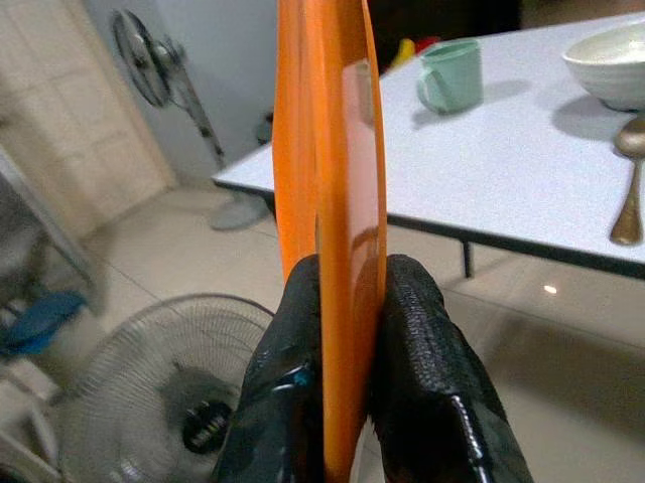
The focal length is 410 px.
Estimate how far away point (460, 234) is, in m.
0.352
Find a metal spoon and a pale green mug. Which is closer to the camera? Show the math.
Metal spoon: at (630, 206), depth ≈ 29.8 cm
Pale green mug: at (450, 73), depth ≈ 53.7 cm
Compare the depths: 29.8 < 53.7
Closer: metal spoon
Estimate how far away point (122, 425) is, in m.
0.659
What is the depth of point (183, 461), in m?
0.661
